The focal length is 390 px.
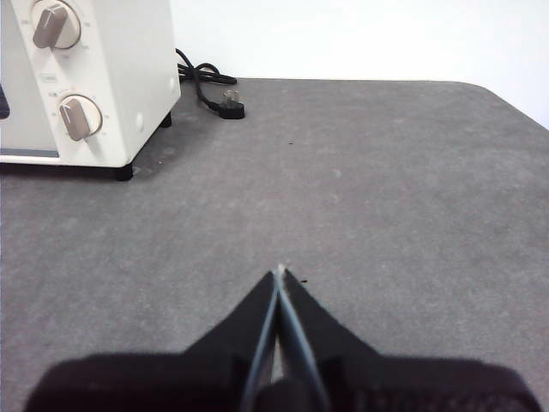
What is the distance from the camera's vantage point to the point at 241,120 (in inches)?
21.85

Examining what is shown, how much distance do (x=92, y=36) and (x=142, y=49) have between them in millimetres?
93

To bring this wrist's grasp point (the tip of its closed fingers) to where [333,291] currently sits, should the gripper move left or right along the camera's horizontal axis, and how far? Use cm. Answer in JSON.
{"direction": "right", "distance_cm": 3.8}

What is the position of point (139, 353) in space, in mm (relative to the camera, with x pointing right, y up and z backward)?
(-87, -91, -238)

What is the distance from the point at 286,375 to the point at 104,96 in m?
0.309

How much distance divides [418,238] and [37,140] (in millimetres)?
359

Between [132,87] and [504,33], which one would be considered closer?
[132,87]

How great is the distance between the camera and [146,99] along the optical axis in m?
0.410

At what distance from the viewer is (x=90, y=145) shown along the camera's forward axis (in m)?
0.357

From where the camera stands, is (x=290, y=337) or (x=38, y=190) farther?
(x=38, y=190)

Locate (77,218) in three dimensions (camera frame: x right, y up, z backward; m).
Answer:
(-0.182, -0.012, -0.348)

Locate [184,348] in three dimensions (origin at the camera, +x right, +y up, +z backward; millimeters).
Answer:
(-60, -90, -243)

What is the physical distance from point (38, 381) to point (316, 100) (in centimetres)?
53.1

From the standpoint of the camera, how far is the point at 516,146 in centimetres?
51.0

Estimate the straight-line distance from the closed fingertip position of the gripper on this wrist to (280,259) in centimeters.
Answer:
18.0

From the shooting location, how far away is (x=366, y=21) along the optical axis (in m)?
0.682

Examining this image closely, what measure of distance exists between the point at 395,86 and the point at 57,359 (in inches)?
26.23

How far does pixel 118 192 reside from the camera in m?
0.385

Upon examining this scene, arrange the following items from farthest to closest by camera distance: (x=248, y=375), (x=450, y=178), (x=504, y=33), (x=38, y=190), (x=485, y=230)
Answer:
1. (x=504, y=33)
2. (x=450, y=178)
3. (x=38, y=190)
4. (x=485, y=230)
5. (x=248, y=375)

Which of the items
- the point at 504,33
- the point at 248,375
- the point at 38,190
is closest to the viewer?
the point at 248,375

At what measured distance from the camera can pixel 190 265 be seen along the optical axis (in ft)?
0.996

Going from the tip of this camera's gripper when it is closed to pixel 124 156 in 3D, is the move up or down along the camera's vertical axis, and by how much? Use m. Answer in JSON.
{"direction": "up", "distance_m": 0.072}

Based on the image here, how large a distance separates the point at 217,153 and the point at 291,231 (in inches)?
6.75

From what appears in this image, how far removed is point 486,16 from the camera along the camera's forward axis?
26.62 inches

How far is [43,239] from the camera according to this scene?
322mm

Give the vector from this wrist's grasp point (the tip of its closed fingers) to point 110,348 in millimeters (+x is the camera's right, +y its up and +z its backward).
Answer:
(-106, -63, -107)

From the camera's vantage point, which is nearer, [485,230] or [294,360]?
[294,360]
